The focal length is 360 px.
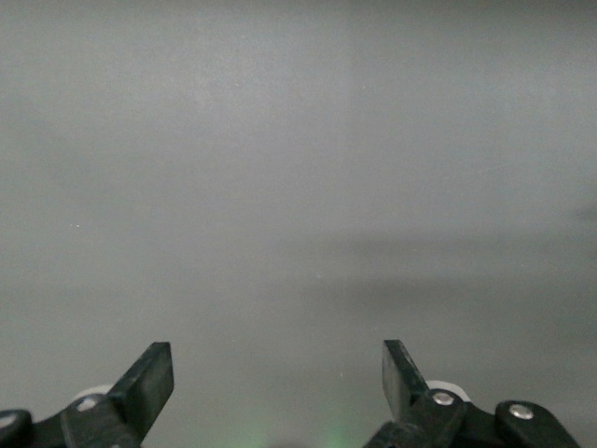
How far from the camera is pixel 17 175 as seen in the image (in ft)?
1.82

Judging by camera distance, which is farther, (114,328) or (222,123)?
(114,328)

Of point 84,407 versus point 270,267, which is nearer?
point 84,407

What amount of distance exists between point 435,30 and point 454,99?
9.8 centimetres

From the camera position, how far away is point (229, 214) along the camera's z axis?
561mm

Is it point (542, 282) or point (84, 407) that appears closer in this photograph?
point (84, 407)

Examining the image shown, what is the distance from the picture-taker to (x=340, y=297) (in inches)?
23.02

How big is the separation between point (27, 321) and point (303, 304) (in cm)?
47.0

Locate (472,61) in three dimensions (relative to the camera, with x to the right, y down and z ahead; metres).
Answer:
(0.241, -0.236, 0.506)

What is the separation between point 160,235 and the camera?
57.1 centimetres

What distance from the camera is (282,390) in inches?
24.52

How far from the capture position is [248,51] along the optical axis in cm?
51.1

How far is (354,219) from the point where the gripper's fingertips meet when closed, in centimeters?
41.1

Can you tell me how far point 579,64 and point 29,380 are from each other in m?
1.01

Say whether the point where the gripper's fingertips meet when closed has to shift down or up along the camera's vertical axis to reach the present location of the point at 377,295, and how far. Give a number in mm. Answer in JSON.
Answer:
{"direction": "down", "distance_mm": 46}

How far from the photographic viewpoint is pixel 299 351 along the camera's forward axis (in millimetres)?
607

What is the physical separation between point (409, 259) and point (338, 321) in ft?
0.51

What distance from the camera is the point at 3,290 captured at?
0.60 m

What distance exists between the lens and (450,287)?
1.892 ft

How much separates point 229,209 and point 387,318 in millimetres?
309

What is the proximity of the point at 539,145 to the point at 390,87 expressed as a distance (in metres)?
0.24

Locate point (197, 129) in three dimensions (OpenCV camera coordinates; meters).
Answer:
(-0.154, -0.146, 0.535)

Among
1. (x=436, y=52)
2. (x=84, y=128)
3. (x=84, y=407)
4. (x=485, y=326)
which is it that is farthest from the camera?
(x=485, y=326)

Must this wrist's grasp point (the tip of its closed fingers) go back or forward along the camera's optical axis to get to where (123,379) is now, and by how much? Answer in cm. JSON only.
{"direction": "back", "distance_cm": 4.4}

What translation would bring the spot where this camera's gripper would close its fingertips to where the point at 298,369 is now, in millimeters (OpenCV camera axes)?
(5, 178, 449)

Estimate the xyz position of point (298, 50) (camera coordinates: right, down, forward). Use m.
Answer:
(-0.005, -0.250, 0.509)

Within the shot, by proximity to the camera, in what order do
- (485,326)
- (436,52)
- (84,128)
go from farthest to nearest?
(485,326)
(84,128)
(436,52)
